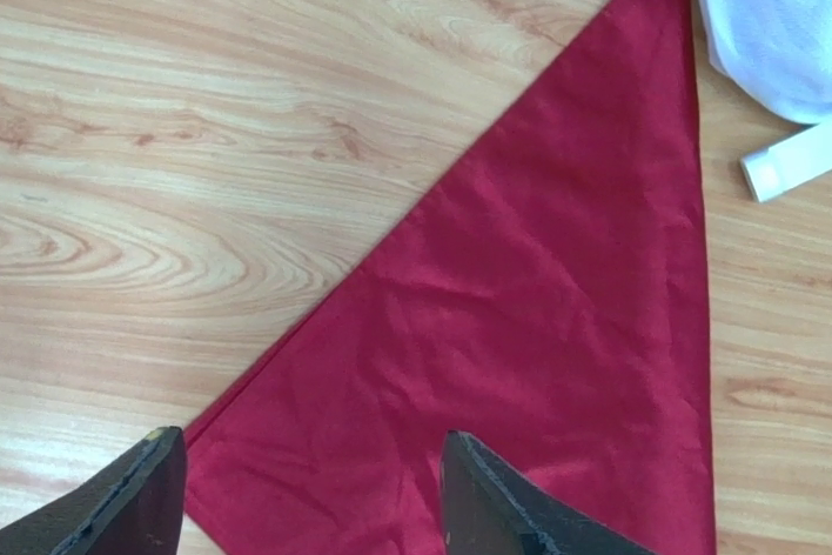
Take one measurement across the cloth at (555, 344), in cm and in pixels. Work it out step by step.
Actual size ~ 25.2 cm
Edge pixels: (415, 207), (711, 498)
Size in the image = sqrt((711 - 415)**2 + (498 - 207)**2) = 415 px
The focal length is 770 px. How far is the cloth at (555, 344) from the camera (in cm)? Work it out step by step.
Distance = focal length * actual size / size in the image = 770 * 25.2 / 415 = 46.8 cm
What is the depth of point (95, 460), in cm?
39.5
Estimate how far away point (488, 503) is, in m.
0.109
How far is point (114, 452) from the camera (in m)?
0.397
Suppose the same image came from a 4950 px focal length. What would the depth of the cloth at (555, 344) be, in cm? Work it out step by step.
Distance = focal length * actual size / size in the image = 4950 * 25.2 / 415 = 300.6 cm
